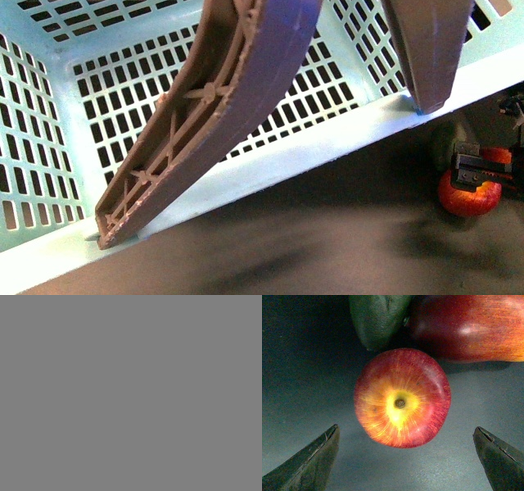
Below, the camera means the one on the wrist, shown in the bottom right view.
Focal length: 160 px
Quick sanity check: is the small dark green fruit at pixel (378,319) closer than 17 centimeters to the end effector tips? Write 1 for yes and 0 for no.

1

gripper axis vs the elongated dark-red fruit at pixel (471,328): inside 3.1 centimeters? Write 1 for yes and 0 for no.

0

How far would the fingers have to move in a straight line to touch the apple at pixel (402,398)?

2.3 centimeters

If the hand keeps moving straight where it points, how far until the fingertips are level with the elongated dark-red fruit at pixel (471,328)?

4.8 centimeters

